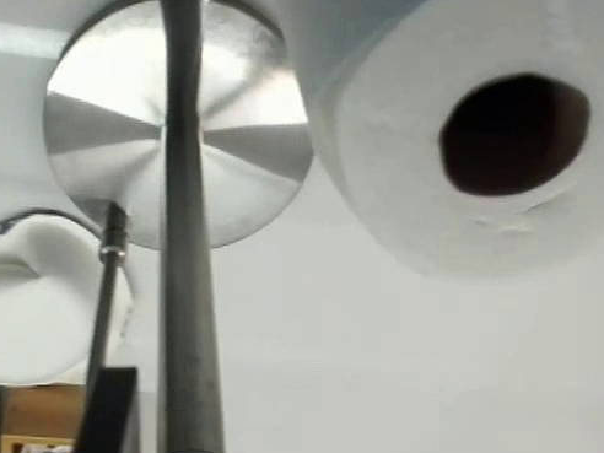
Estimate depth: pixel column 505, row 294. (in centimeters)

66.3cm.

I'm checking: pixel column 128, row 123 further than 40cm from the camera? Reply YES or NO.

YES.

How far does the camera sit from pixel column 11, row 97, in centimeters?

54.4cm.

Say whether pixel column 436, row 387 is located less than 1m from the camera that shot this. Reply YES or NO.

YES.

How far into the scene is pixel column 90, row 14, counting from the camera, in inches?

20.7in.

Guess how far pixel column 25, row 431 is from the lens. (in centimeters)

60.6cm.

